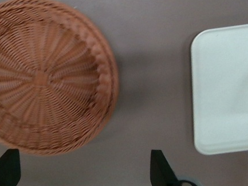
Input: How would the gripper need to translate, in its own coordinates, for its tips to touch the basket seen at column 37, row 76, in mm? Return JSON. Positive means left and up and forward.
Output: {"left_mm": 118, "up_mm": 16, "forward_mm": 284}
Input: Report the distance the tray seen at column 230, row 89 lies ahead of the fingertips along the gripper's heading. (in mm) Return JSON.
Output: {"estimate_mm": 285}
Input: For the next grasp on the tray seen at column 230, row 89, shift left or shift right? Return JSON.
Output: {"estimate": "right"}
